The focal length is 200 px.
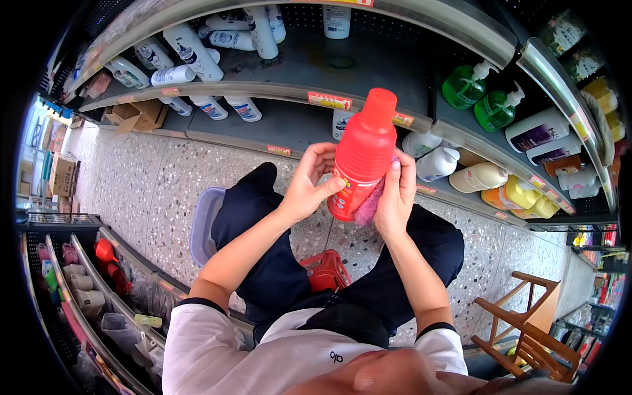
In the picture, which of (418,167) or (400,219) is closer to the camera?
(400,219)

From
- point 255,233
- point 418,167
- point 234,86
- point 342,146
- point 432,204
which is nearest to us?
point 342,146

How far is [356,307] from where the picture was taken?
0.410m

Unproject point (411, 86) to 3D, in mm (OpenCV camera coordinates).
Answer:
(203, -270, 393)

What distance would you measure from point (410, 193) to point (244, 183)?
32.8cm

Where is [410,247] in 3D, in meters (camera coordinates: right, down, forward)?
(0.136, 0.075, 0.296)

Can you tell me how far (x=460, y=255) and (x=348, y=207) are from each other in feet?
0.903

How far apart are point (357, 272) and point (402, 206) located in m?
0.634

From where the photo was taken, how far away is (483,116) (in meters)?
0.331

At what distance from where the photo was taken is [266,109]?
2.419ft

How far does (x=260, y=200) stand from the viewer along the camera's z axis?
36.8cm

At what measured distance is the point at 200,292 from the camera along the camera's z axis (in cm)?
26.3

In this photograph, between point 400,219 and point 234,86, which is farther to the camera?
point 234,86

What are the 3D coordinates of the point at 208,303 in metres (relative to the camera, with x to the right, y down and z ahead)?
(-0.172, 0.152, 0.235)

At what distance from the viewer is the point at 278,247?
398 millimetres

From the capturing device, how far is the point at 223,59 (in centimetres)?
42.7

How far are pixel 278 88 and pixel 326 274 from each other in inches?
22.29

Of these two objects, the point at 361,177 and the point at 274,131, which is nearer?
the point at 361,177

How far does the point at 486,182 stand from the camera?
53.8cm

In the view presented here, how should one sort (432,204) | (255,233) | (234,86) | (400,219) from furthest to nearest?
1. (432,204)
2. (234,86)
3. (255,233)
4. (400,219)

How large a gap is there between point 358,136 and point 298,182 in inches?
4.66

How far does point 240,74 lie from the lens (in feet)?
1.368

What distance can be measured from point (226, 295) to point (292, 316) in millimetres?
164
